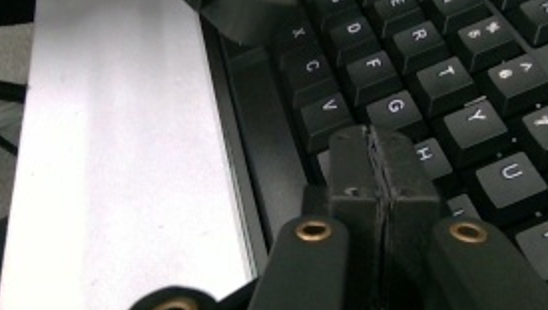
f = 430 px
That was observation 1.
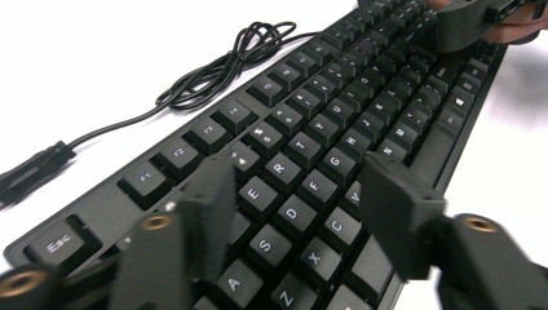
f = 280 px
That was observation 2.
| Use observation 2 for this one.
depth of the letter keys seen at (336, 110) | 16.7 centimeters |
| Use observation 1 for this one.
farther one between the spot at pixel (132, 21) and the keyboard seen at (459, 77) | the spot at pixel (132, 21) |
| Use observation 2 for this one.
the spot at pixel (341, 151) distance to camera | 15.0 centimeters |
